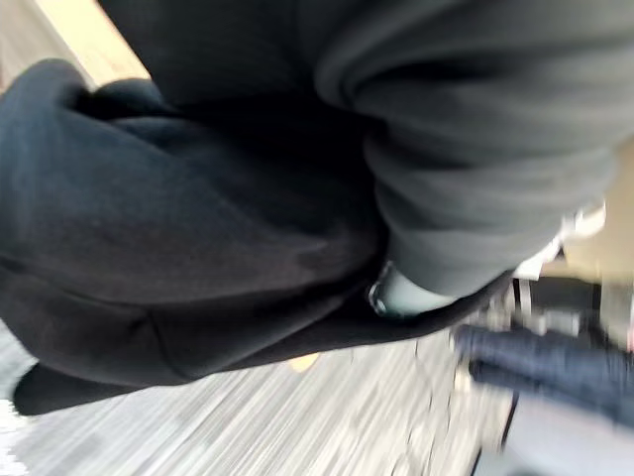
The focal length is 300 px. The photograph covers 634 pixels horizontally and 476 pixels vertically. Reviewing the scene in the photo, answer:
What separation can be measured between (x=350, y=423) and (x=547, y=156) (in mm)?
1368

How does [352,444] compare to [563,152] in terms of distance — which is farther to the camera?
[352,444]

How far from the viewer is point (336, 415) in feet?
3.790

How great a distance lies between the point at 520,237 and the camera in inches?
3.23

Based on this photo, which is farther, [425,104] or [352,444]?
[352,444]

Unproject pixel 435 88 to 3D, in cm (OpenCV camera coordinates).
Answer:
(2.2, -3.2, 6.0)

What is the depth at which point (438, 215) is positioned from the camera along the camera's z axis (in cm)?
7.8

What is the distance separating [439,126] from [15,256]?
0.547ft

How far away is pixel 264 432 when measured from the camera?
0.937 metres

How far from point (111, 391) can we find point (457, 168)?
0.206 meters

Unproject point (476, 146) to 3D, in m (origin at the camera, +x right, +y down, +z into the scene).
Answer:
(0.032, -0.021, 0.064)

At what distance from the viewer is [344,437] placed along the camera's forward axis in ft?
3.900

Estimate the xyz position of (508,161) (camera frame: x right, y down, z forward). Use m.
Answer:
(0.040, -0.019, 0.065)

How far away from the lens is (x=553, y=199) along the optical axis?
0.071m

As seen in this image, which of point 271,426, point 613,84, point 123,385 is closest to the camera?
point 613,84

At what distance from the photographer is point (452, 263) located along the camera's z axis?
0.089m

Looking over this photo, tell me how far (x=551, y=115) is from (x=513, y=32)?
17mm

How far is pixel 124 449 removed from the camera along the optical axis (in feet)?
2.243

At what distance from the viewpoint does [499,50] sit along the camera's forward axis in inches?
2.07

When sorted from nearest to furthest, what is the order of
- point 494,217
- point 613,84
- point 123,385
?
point 613,84
point 494,217
point 123,385

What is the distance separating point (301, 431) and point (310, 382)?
0.528ft

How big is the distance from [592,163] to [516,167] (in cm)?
1.8

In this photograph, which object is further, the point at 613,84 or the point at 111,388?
the point at 111,388
